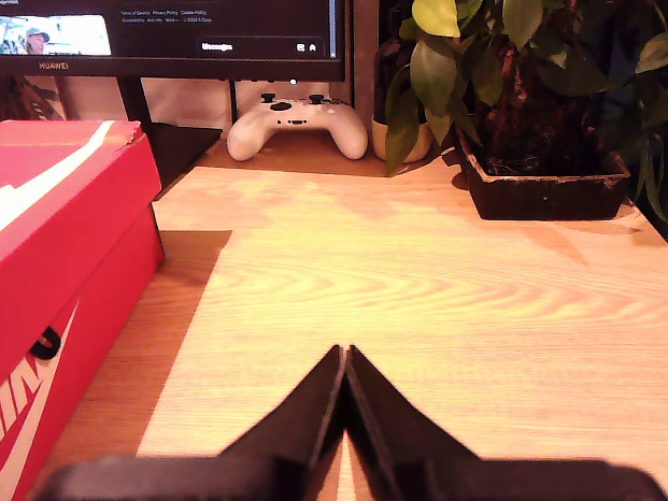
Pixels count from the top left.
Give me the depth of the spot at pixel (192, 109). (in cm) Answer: I'd say 61.5 centimetres.
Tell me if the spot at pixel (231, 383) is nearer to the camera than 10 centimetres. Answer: no
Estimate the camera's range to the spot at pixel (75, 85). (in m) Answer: About 0.623 metres from the camera.
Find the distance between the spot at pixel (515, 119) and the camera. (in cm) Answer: Maybe 44.4 centimetres.
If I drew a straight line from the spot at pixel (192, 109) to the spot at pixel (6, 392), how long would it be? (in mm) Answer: About 470 millimetres, straight-line.
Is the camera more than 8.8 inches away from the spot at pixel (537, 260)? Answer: yes
